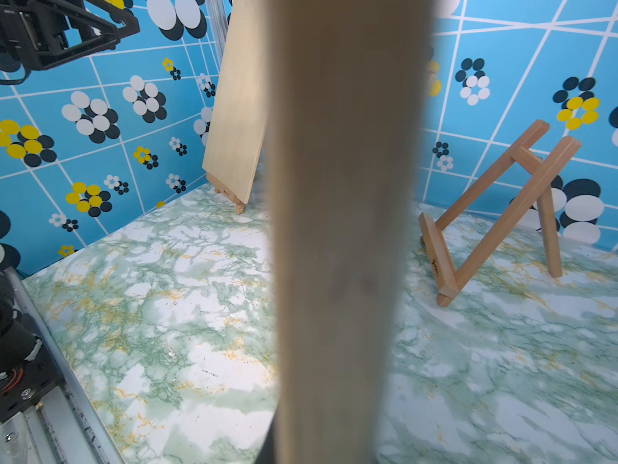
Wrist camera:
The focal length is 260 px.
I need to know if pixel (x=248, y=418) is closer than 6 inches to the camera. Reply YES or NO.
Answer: NO
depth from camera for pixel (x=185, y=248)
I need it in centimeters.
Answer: Approx. 58.4 centimeters
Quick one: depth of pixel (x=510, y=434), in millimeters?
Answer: Approx. 309 millimeters
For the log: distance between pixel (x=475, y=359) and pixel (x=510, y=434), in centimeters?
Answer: Approx. 8.4 centimeters
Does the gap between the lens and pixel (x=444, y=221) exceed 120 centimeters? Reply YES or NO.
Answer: NO
